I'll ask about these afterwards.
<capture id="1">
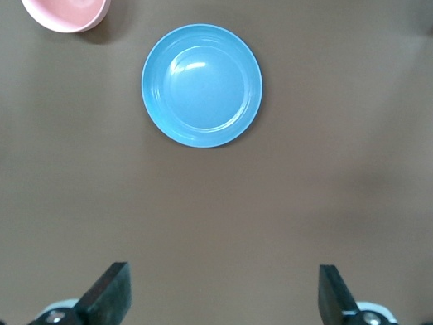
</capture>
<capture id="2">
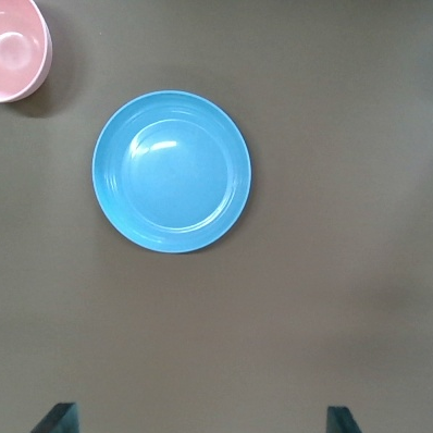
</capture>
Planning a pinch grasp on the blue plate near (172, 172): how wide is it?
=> about 20.2 centimeters
